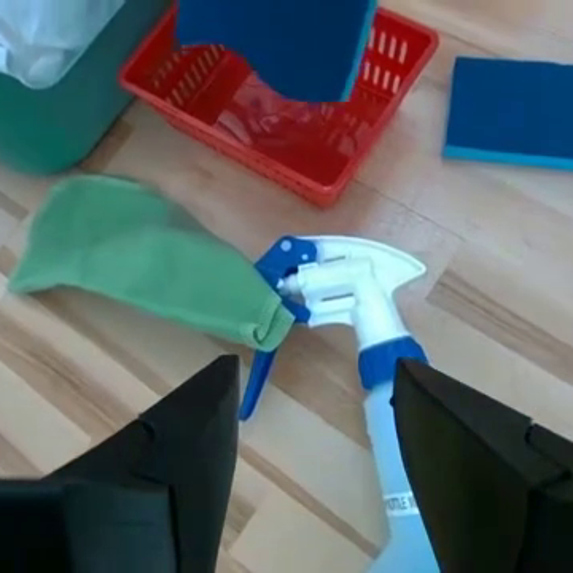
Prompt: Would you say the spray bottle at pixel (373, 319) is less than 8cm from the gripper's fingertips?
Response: no

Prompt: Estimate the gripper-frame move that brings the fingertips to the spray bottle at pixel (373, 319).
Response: right 3.9cm, then down 4.7cm, then forward 13.4cm

